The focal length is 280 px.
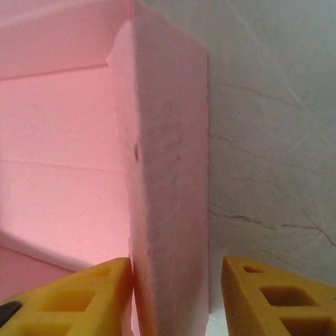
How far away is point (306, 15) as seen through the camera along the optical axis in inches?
2.83

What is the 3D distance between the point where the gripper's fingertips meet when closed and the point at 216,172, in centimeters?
3.7

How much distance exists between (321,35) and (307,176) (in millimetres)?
38

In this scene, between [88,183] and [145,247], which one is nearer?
[145,247]

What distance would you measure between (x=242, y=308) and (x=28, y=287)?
12.1cm

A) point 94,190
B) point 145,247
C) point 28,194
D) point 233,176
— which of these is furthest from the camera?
point 28,194

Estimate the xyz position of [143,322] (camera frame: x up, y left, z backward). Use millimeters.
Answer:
(-46, 7, -81)

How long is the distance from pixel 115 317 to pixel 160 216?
0.029m

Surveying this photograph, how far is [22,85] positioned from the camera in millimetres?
136

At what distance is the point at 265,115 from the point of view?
8.3 cm

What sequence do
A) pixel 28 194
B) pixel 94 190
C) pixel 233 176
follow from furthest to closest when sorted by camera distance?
pixel 28 194 → pixel 94 190 → pixel 233 176

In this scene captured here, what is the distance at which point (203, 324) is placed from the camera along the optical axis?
0.104m

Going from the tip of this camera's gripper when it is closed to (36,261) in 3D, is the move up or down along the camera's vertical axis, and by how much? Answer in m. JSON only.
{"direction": "down", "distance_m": 0.020}

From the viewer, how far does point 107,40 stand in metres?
0.089

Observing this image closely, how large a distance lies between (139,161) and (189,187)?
25 mm

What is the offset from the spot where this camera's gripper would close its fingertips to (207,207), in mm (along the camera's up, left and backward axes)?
(21, -11, -5)

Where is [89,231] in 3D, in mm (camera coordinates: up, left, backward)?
(-31, 38, -134)

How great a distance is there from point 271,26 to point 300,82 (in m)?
0.018

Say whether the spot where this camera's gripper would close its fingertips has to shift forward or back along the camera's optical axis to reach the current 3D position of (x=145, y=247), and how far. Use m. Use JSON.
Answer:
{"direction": "back", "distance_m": 0.023}

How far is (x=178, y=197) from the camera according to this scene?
0.253ft

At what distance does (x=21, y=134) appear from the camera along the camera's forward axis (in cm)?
14.5

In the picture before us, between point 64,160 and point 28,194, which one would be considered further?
point 28,194

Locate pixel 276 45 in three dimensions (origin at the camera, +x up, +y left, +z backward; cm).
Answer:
(3.5, -3.1, -7.7)

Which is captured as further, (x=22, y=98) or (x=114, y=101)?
(x=22, y=98)

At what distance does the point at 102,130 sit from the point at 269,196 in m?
0.071

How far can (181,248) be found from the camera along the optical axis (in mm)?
81

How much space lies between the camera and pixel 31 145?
0.143m
